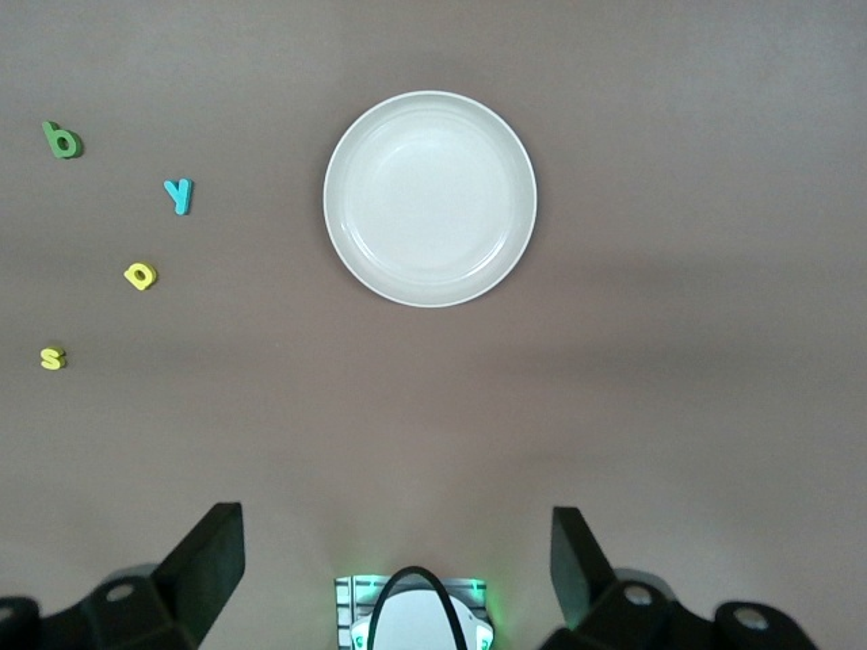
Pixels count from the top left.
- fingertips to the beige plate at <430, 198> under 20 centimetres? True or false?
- False
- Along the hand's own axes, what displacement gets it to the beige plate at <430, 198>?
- Right: 0.8 centimetres, then up: 14.3 centimetres, then forward: 35.9 centimetres
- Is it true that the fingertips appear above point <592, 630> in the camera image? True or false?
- True
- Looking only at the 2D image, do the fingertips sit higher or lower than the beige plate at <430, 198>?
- Lower
